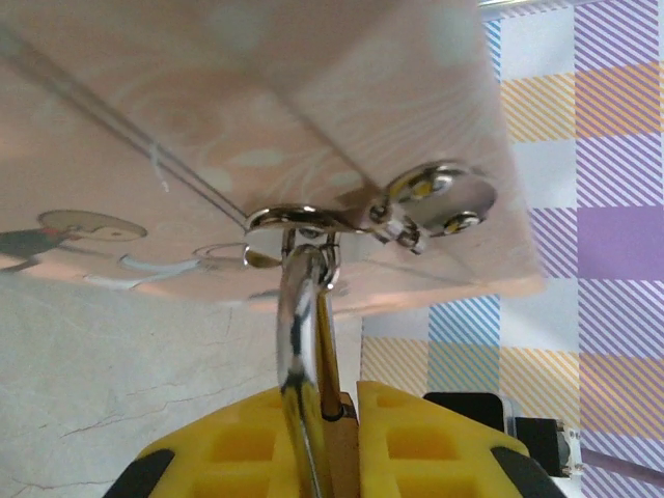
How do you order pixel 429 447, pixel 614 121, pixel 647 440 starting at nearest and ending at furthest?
pixel 429 447 → pixel 647 440 → pixel 614 121

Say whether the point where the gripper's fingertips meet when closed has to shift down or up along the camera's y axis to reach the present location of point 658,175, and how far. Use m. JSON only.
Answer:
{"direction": "up", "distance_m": 0.123}

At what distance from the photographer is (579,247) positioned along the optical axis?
49.3 centimetres

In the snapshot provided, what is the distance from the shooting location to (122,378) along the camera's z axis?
0.162 m

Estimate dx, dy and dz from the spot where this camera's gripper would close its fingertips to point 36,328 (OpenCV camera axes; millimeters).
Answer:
(-94, -10, 37)

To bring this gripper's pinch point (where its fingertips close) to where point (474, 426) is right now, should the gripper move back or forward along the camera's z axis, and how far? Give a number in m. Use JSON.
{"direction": "back", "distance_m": 0.023}

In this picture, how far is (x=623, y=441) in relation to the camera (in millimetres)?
456

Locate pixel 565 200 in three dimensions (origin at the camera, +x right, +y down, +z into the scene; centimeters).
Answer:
(29.9, -6.2, 50.4)

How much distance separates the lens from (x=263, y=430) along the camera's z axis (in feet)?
0.229

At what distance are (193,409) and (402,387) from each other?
0.392 meters

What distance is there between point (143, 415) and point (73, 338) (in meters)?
0.051

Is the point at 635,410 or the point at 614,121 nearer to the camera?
the point at 635,410

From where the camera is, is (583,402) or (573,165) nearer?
(583,402)

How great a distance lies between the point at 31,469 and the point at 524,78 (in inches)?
24.38

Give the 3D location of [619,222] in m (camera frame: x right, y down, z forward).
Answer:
(0.351, -0.033, 0.482)

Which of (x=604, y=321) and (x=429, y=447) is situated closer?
(x=429, y=447)

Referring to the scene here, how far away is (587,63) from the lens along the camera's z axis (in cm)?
51.2

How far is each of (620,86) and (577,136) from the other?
7.6 centimetres

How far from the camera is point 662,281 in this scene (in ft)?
1.511

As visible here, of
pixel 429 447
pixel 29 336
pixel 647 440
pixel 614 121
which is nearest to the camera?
pixel 429 447

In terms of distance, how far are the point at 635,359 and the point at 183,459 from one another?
556mm

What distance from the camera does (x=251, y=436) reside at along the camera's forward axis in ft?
0.232

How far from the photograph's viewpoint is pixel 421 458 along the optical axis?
0.070m

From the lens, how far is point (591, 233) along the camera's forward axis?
490 mm

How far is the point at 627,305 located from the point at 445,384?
231 millimetres

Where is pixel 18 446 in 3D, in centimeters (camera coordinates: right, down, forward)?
(-9.5, 6.1, 12.5)

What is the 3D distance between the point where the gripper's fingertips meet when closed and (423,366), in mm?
477
